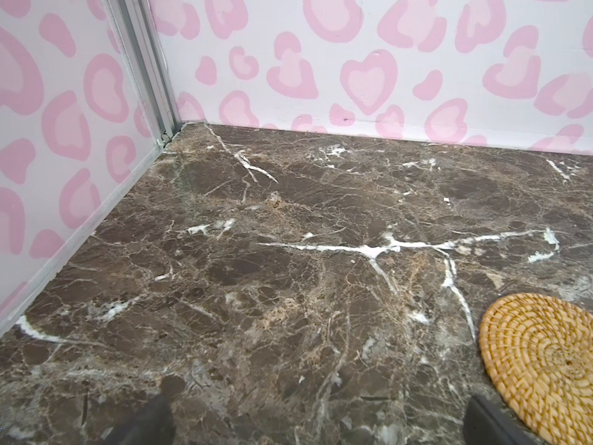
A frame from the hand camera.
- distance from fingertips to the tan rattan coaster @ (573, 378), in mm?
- ~193 mm
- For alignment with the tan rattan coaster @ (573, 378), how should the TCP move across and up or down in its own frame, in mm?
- 163 mm to the right, 74 mm down
